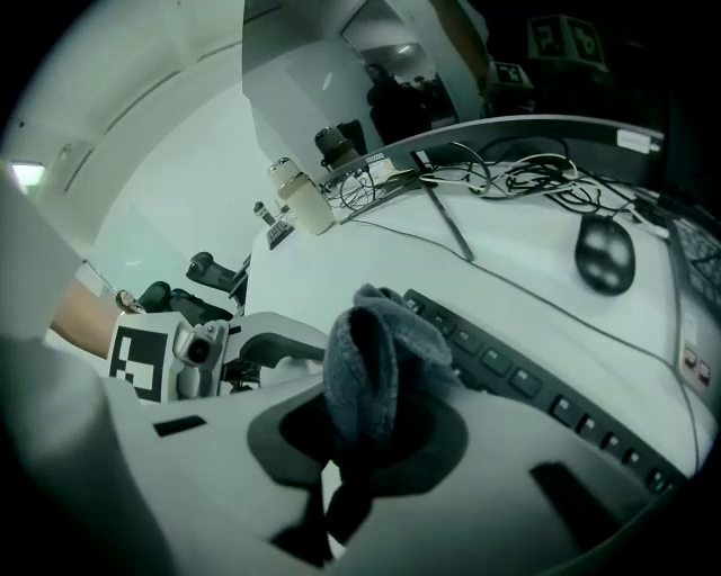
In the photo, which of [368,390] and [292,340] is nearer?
[368,390]

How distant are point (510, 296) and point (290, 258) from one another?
47.6cm

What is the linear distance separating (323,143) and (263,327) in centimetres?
46.7

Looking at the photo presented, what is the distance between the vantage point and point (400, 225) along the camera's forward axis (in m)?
0.27

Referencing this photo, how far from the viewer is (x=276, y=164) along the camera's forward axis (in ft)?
1.08

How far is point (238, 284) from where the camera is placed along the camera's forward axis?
49.06 inches

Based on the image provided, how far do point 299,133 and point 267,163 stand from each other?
185.9 cm

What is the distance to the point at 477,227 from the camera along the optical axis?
0.18 m

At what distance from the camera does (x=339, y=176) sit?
1.136ft

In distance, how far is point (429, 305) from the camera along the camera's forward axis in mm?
123

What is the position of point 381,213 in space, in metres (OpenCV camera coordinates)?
(0.043, -0.150, 0.332)

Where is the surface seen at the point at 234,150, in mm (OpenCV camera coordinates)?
(-1451, -1578, 1382)

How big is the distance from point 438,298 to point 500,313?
0.06 meters

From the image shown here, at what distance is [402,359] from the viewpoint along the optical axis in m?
0.07

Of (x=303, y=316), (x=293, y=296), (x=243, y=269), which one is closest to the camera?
(x=303, y=316)

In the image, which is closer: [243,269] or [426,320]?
[426,320]

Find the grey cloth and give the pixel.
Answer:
(377, 349)

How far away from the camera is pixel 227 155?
4.486 feet
